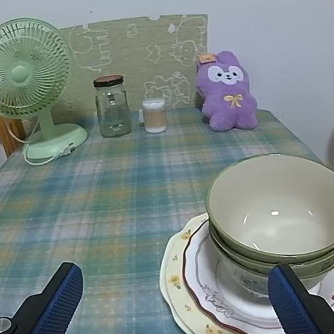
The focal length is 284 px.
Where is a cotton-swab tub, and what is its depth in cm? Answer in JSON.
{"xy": [154, 116], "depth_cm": 64.5}
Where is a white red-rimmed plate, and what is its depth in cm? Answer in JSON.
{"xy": [203, 292], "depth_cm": 24.1}
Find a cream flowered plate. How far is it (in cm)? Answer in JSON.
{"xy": [172, 281], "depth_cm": 26.4}
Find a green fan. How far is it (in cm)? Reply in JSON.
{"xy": [24, 79], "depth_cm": 45.9}
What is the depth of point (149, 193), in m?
0.461
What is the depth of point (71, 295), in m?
0.101
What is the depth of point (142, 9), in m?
0.613
